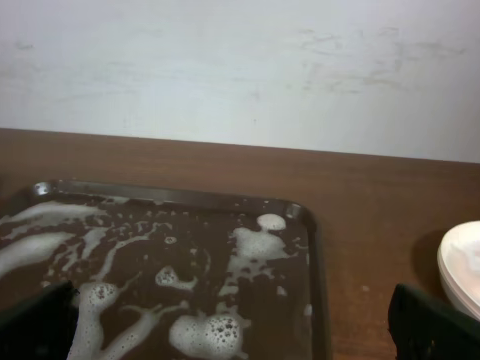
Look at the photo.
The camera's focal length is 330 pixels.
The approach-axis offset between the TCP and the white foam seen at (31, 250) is 22.1 cm.
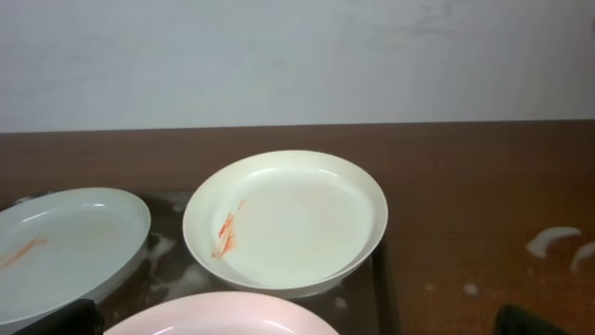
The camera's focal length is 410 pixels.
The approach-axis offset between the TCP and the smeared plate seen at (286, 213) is 27.3 cm.
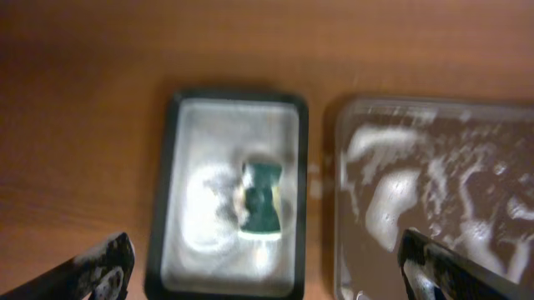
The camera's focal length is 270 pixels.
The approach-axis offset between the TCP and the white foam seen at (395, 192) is 24.1 cm.
